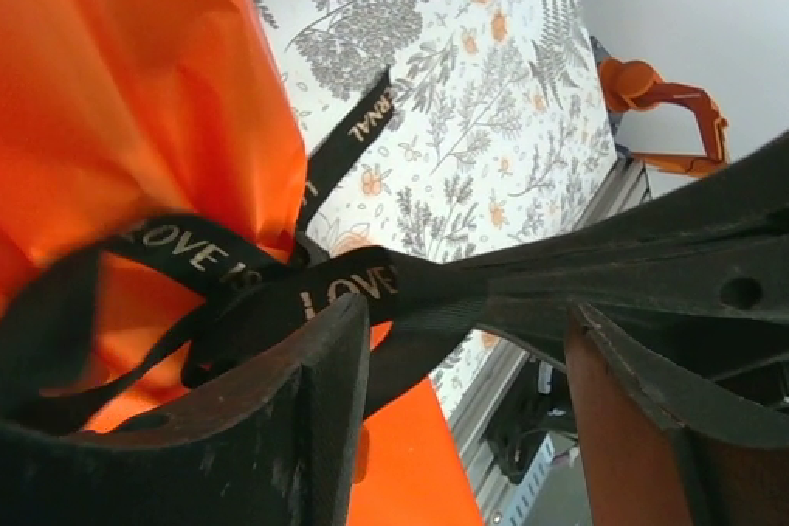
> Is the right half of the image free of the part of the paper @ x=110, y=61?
yes
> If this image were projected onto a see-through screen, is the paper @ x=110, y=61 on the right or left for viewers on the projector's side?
left
